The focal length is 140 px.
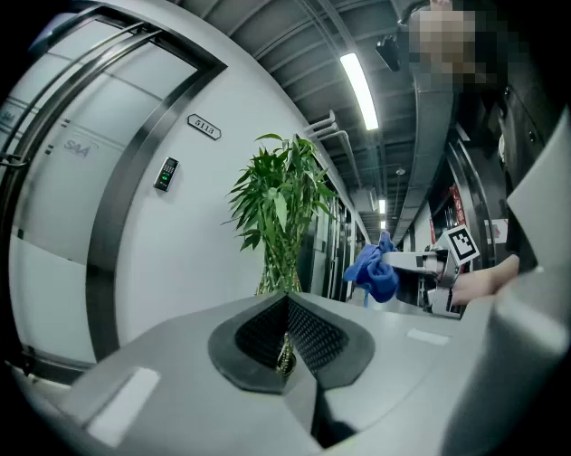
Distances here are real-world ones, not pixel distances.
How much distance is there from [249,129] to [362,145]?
7.465 ft

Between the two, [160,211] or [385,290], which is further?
[160,211]

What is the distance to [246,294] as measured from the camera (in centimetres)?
96.0

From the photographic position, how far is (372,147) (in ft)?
7.077

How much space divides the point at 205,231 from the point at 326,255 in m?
2.171

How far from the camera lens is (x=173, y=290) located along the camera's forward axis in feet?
1.891

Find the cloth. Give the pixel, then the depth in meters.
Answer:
(374, 271), 0.196 meters

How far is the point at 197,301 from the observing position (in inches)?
26.61

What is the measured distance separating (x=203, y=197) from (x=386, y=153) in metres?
3.226

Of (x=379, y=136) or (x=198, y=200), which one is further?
(x=379, y=136)

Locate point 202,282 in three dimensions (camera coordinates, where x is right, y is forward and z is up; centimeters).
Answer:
(-49.8, 71.4, -33.0)

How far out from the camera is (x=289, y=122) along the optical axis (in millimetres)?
1535

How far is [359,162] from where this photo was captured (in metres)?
2.632

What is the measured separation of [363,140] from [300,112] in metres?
1.262

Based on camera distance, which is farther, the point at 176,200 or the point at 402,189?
the point at 402,189

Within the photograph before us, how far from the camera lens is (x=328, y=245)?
8.386ft

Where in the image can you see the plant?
[280, 209]

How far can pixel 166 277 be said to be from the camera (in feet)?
1.843

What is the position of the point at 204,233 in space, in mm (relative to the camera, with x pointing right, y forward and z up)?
(-488, 757, -37)
